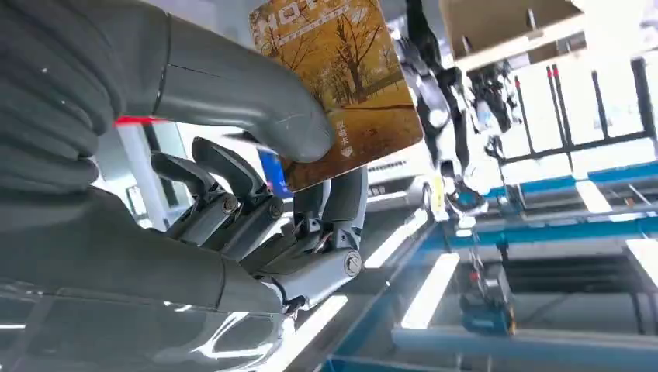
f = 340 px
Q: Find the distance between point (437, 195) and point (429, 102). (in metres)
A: 0.610 metres
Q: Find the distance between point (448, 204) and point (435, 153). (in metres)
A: 0.431 metres
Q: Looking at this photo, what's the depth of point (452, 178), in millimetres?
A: 1808 millimetres
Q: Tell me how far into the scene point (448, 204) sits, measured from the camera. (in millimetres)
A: 2092 millimetres
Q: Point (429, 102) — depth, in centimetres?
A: 175.0 centimetres
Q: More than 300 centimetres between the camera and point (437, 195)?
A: no
